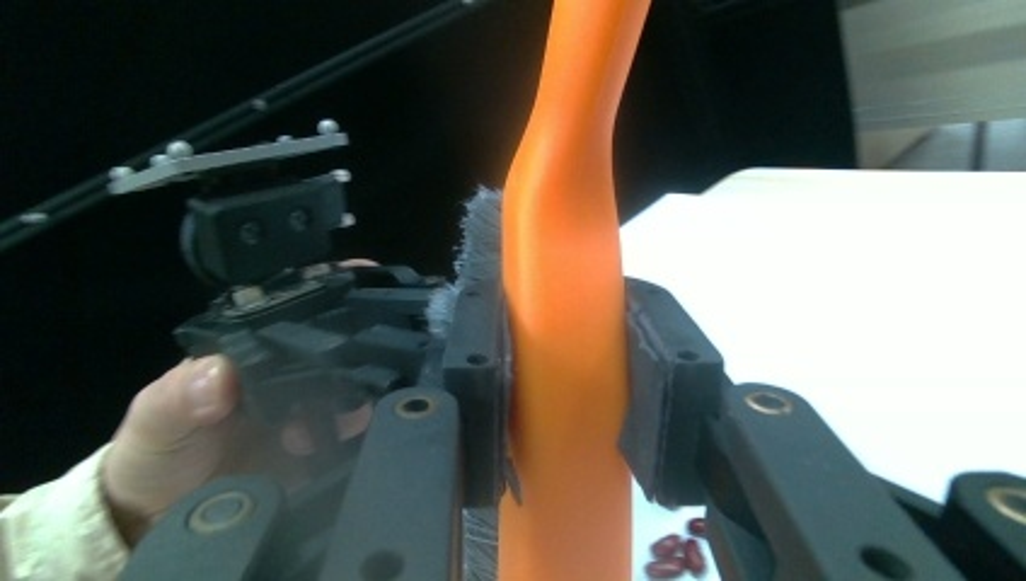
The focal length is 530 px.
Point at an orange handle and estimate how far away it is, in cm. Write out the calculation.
Pixel: (569, 243)
Edges: (507, 288), (623, 292)
Size in the image = sqrt((623 - 507)**2 + (292 - 288)**2) = 116 px
Real size ~ 2.0 cm
Depth = focal length * real size / size in the image = 530 * 2.0 / 116 = 9.1 cm
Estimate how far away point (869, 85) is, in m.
1.307
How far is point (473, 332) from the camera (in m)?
0.082
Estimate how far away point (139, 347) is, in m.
1.022
